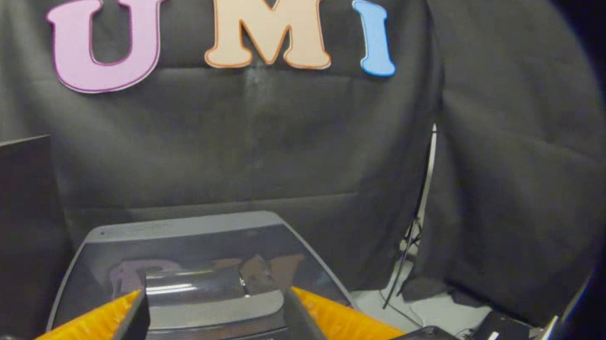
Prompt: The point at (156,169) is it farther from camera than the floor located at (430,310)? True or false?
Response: false

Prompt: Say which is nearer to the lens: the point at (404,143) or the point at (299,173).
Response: the point at (299,173)

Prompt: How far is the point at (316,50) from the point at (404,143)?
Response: 46.1 cm

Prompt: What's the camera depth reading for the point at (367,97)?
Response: 78.6 cm

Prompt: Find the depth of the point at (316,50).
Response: 66.4 cm

